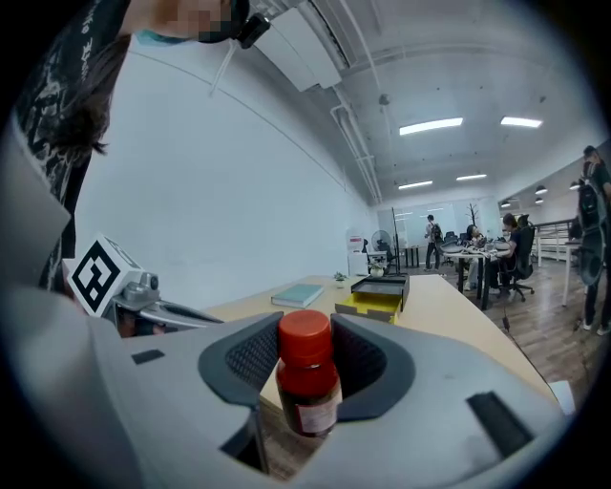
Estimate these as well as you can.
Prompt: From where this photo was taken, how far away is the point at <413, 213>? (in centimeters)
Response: 460.1 cm

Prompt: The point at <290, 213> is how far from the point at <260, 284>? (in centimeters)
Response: 66.7 cm

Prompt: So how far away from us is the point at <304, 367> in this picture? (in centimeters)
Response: 8.1 cm

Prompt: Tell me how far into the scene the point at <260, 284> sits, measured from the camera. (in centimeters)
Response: 89.4 cm

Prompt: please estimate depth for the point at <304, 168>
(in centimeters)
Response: 157.8 cm

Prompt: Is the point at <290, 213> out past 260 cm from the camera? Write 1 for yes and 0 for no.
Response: 0

